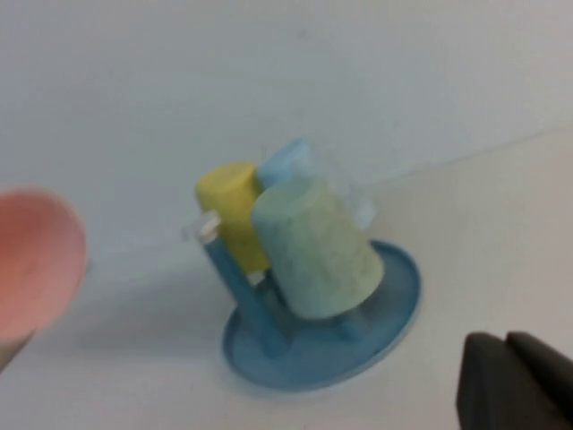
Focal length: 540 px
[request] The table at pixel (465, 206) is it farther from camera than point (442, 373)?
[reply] yep
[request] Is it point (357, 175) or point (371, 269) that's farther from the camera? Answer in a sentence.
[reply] Point (357, 175), it's more distant.
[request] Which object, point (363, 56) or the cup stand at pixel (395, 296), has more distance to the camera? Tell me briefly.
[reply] point (363, 56)
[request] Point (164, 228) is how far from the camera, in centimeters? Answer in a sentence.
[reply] Its depth is about 75.8 cm.
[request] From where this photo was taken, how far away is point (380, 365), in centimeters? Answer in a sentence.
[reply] I'd estimate 39.3 cm.
